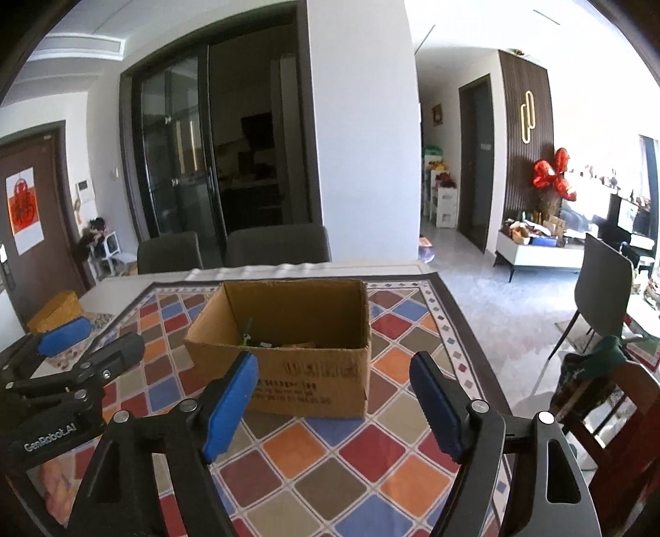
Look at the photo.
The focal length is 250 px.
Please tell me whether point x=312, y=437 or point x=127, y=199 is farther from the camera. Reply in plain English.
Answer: Point x=127, y=199, it's more distant.
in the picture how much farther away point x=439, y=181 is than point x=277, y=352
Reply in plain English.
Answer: My estimate is 3016 mm.
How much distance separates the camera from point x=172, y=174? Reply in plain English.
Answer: 1489 mm, roughly.
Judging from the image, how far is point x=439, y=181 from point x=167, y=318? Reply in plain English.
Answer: 3710 mm or so.
